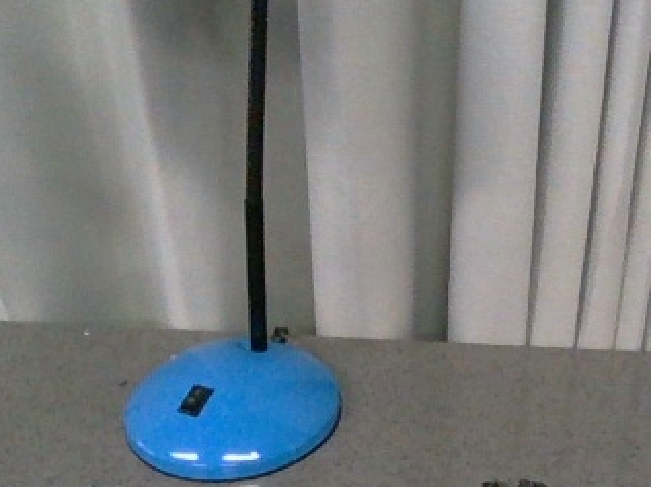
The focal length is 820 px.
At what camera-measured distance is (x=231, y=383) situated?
53.5cm

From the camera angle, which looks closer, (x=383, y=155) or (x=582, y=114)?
(x=582, y=114)

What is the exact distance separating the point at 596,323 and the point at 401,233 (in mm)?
160

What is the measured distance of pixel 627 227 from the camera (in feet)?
1.80

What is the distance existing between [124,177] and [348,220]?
0.18 meters

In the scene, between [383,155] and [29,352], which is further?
[29,352]

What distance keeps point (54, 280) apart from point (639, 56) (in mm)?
481

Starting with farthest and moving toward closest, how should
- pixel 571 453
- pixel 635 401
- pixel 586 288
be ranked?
pixel 586 288 > pixel 635 401 > pixel 571 453

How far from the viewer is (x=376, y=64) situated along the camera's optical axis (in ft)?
1.75

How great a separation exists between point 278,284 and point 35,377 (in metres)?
0.19

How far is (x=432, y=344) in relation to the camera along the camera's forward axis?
617 millimetres

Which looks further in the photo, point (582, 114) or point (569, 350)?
point (569, 350)

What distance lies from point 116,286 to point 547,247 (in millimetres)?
366

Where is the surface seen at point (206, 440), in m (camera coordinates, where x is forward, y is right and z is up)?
(0.496, -0.071, -0.119)

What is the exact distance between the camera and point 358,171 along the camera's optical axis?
0.56 meters

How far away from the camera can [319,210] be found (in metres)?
0.59

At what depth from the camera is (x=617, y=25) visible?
0.48 metres

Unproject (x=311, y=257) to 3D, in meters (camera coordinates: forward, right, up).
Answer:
(0.634, -0.010, -0.012)

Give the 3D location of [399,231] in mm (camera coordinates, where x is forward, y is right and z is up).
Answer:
(596, 54, 9)

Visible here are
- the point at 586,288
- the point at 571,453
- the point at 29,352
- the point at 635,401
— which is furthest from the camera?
the point at 29,352

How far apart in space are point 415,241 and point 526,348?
0.12m

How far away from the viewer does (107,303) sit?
72.0 centimetres

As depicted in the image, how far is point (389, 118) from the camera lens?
0.55 m
